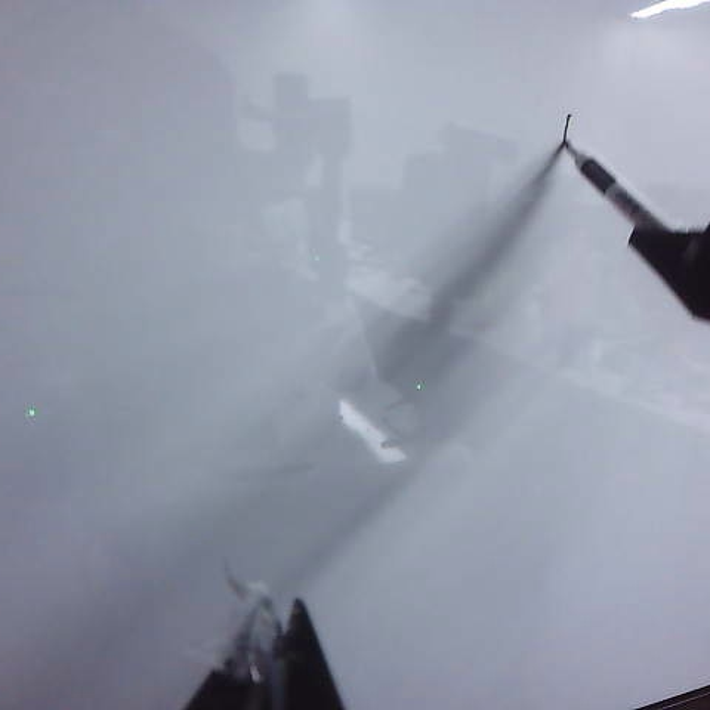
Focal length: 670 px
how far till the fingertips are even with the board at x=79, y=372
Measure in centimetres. 26.1 centimetres.
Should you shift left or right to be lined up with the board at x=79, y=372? Left.
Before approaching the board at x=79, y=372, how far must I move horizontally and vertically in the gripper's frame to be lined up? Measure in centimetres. Left by 14.2 centimetres, then down by 11.2 centimetres.
